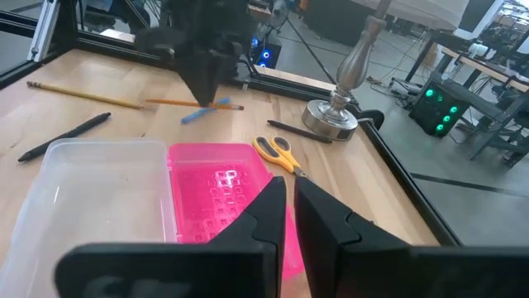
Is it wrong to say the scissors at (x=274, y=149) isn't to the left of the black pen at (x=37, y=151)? no
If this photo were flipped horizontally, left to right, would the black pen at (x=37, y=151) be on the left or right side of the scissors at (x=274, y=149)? right
